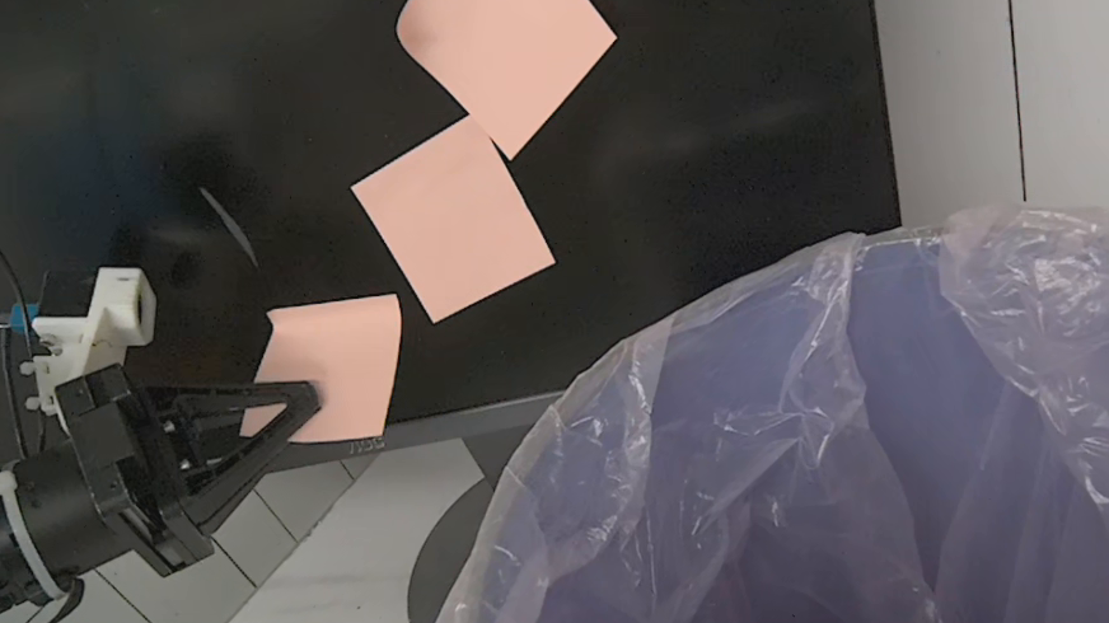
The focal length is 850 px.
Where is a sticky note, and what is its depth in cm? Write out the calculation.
Location: (340, 359)
Endpoints: (257, 375), (397, 366)
Apparent size = √((397 - 257)² + (375 - 366)²) = 140 px
True size ≈ 7.3 cm
Distance = focal length × true size / apparent size = 850 × 7.3 / 140 = 44.3 cm
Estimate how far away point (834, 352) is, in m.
0.32
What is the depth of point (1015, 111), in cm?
45.5
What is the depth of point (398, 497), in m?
0.79
